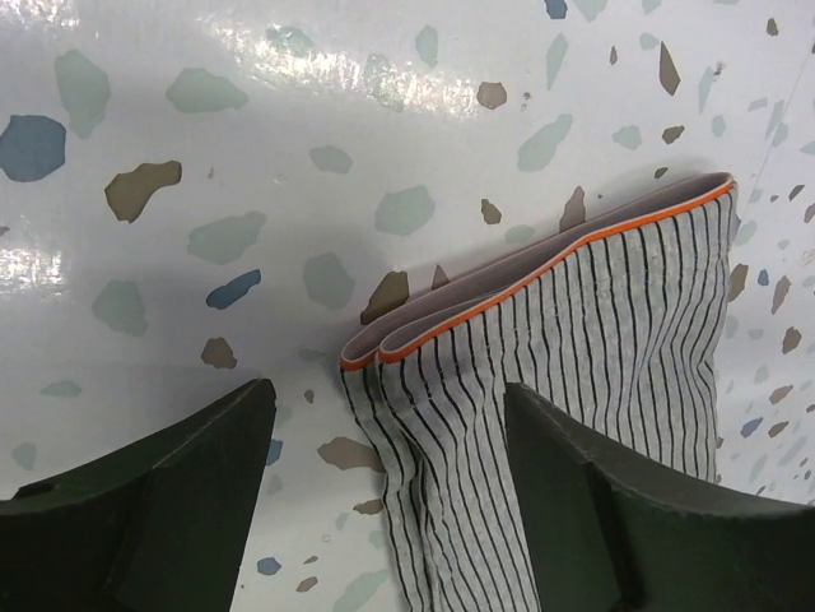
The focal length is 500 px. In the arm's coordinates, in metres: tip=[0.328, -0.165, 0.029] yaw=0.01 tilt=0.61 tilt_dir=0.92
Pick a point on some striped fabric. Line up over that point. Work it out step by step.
Striped fabric: pixel (604, 315)
Spot straight below the gripper: (386, 390)
Gap right in the image ≈ 0.087 m
Gap up in the image ≈ 0.010 m
Image right, in the arm's axes = (cos(yaw), sin(yaw)) = (cos(0.01), sin(0.01)) = (1.000, 0.010)
Image up, in the arm's axes = (-sin(yaw), cos(yaw)) = (-0.010, 1.000)
Move = gap right × image right + gap up × image up = 0.087 × (1.000, 0.010) + 0.010 × (-0.010, 1.000) = (0.087, 0.011) m
New position = tip + move = (0.328, -0.165) + (0.087, 0.011) = (0.415, -0.154) m
Length of the move = √(0.087² + 0.011²) = 0.088 m
Lined up before moving (within 0.02 m)? 0.088 ≥ 0.02, so no
